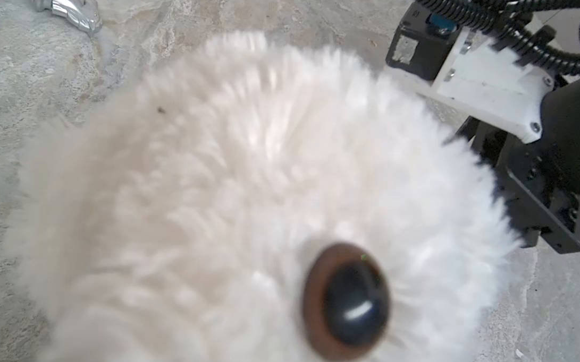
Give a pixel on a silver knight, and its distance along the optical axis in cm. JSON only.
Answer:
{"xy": [64, 1], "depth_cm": 25.1}

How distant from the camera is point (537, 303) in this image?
35.8 cm

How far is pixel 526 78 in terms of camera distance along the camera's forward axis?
214mm

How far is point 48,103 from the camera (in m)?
0.233

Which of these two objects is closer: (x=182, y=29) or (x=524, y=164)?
(x=524, y=164)

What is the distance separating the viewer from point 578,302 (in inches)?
14.97

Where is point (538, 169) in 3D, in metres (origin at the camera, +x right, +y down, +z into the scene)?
(0.133, -0.006, 0.219)

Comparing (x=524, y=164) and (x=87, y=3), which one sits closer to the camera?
(x=524, y=164)

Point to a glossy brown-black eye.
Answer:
[346,302]

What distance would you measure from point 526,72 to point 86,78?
11.14 inches

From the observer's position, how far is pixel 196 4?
0.330 meters

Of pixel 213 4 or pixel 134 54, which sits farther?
pixel 213 4

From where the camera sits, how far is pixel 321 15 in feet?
1.310

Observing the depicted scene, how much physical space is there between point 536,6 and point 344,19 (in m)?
0.247

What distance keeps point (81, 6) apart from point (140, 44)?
0.164ft

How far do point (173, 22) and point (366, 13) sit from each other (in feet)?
0.757

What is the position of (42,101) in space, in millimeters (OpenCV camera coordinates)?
(-178, -53, 232)

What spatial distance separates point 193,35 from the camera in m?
0.313

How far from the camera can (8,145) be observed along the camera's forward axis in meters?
0.211
